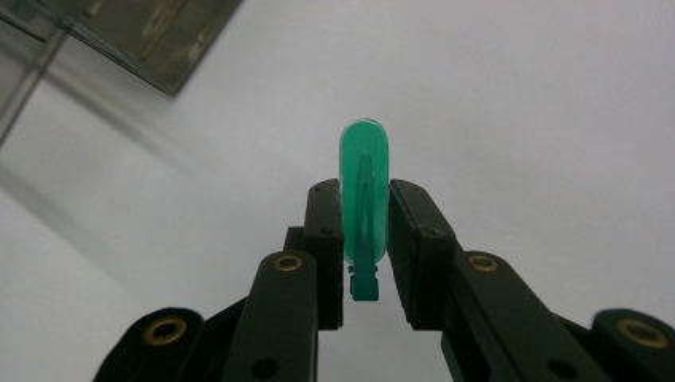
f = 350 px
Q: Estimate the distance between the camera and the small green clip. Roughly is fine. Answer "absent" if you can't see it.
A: Relative to the camera, the small green clip sits at a depth of 95 millimeters.
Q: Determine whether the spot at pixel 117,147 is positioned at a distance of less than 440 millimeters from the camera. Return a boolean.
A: true
